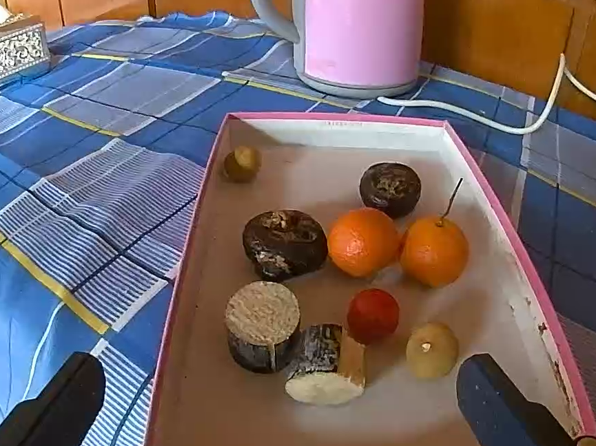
| grip width for the red tomato (cm) | 2.5 |
| farther from camera (the pale yellow fruit located at x=430, y=348 vs the small dark round fruit located at x=388, y=187) | small dark round fruit |
